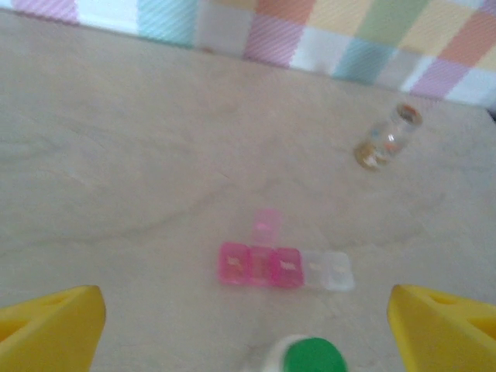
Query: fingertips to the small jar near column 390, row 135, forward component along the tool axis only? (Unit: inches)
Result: roughly 12.9 inches
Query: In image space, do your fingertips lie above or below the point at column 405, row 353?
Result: above
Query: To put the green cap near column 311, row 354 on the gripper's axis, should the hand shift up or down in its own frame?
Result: down
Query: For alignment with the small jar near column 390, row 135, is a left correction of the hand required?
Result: no
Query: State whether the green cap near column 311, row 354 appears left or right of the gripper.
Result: right
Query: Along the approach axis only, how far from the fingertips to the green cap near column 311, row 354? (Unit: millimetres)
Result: roughly 57 millimetres
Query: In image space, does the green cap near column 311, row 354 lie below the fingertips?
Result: yes
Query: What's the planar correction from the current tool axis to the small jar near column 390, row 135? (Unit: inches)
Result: 7.8 inches to the right; 1.7 inches down
